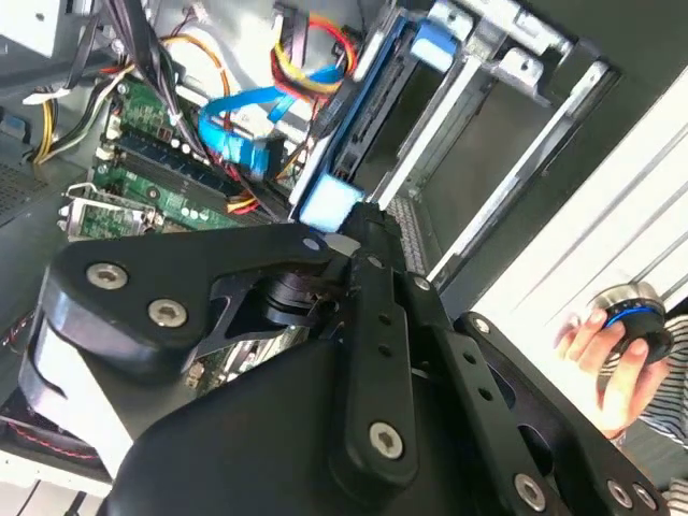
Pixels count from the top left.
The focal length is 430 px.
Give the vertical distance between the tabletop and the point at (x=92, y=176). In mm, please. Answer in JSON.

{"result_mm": 0}

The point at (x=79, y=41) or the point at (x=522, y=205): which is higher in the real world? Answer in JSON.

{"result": "point at (x=522, y=205)"}

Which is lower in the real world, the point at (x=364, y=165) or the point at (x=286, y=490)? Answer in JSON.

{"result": "point at (x=364, y=165)"}

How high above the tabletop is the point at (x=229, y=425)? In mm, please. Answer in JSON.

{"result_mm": 305}

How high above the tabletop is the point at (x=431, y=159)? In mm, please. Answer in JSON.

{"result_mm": 0}

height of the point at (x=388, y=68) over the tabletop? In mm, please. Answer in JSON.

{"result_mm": 150}

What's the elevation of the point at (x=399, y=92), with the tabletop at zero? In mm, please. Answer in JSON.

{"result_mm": 156}

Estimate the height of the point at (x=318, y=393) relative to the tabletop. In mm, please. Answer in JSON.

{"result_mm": 294}

